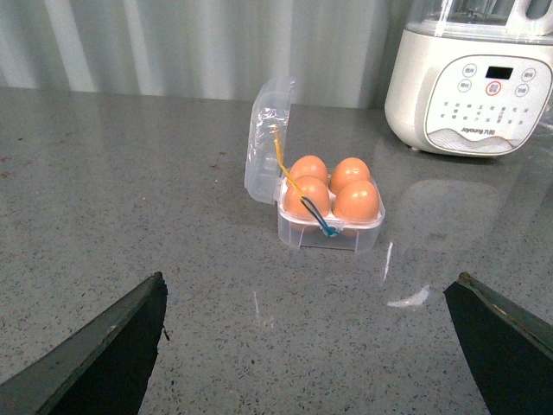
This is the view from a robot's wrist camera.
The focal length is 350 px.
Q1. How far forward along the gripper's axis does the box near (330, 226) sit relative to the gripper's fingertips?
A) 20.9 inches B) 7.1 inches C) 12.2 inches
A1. B) 7.1 inches

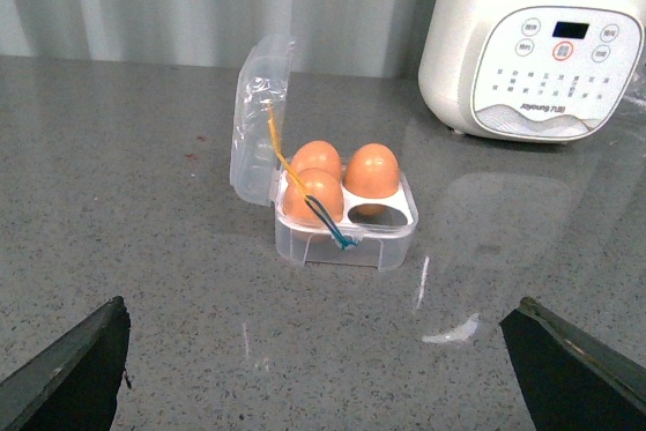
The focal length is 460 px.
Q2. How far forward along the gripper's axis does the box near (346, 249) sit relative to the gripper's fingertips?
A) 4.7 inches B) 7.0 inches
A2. B) 7.0 inches

